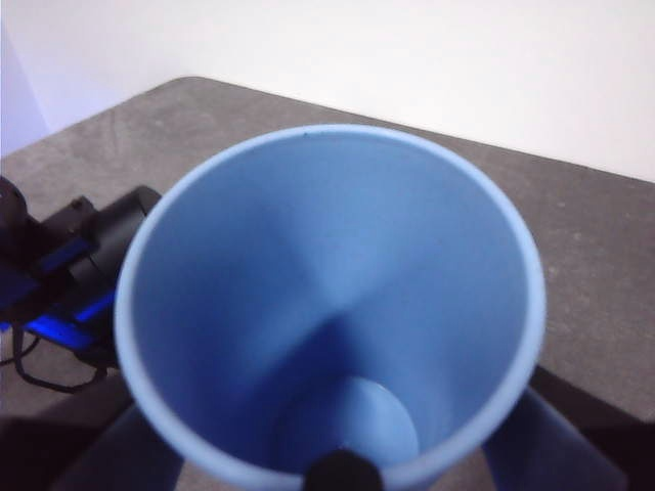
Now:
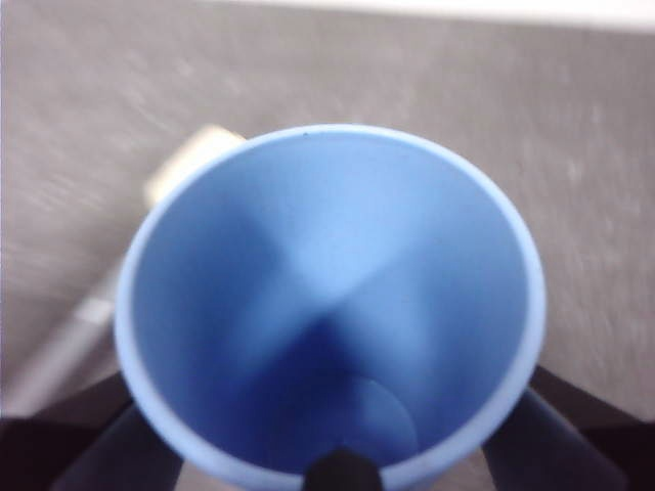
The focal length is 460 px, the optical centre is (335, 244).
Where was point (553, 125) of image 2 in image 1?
[548, 243]
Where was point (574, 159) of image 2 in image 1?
[557, 267]
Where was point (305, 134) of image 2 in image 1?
moved
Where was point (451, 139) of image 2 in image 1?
hidden
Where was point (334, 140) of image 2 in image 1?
moved
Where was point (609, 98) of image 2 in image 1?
[589, 231]
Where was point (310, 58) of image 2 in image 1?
hidden
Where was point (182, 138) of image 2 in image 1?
hidden
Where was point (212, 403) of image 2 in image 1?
on the gripper
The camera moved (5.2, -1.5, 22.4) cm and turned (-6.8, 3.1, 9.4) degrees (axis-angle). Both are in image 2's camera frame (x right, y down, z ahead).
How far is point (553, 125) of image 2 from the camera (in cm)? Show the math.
Same point in image 1: (548, 243)
Lens distortion: small
Corrected for the turn = (548, 243) rotated by (6.8, -3.1, -9.4) degrees = (513, 157)
Parallax in x = 513 − 553 = -40 px
Pixels from centre = 513 − 335 = 178 px
Depth = (focal length × move right − pixels from centre × move ahead) ÷ parallax = (460 × 5.2 − 178 × 22.4) ÷ (-40) = (2392 − 3987.2) ÷ (-40) = -1595.2 ÷ (-40) = 39.9 cm
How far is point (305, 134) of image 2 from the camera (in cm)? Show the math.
Same point in image 1: it moved, so can't triangulate
Estimated depth ≈ 10.4 cm
